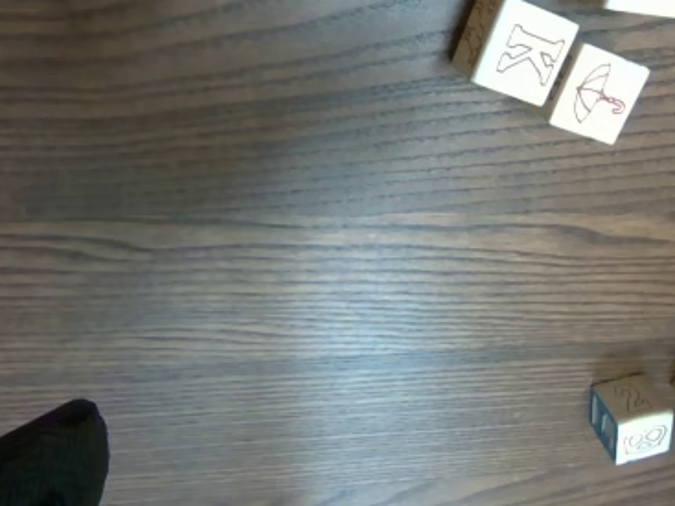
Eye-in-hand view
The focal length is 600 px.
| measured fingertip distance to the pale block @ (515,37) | 5.7 in |
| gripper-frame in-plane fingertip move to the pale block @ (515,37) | right: 1.4 in, up: 1.6 in |
